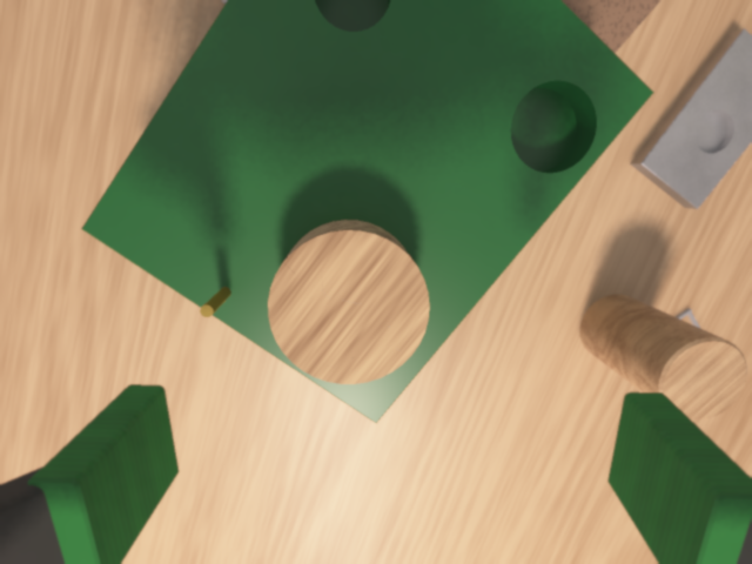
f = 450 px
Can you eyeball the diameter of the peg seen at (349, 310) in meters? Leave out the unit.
0.052
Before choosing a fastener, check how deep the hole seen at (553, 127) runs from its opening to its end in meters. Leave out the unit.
0.015
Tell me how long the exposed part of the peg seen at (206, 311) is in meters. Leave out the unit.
0.024
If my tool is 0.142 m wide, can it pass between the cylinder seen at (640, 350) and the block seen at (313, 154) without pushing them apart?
no
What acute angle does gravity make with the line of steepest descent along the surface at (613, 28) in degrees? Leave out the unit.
69
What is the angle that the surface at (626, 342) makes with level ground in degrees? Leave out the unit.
90
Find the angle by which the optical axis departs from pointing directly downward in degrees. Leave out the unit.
14
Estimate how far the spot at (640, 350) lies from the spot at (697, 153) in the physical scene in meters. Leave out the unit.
0.111
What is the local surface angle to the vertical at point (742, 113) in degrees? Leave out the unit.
90
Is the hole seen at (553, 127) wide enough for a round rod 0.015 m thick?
yes
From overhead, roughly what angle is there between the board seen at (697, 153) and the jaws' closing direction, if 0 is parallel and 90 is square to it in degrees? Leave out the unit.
56
